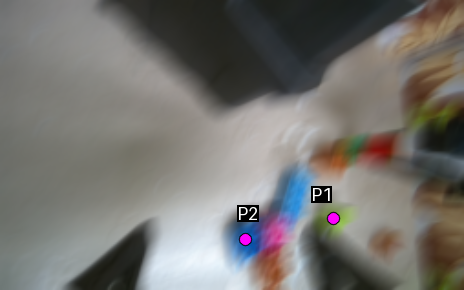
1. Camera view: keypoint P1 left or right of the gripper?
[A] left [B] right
B
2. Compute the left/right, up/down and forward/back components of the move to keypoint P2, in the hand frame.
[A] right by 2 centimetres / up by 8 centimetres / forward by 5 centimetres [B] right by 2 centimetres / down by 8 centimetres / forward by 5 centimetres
B
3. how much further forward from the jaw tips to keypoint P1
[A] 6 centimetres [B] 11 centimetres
B
